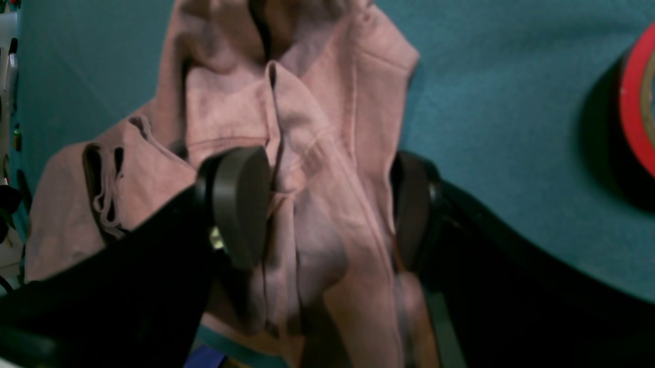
From the lens, point [637, 279] is about 0.080 m away.
The camera is separated from point [595, 265] by 0.085 m.
Measured point to point, point [595, 265] and point [637, 279] are 0.010 m apart.
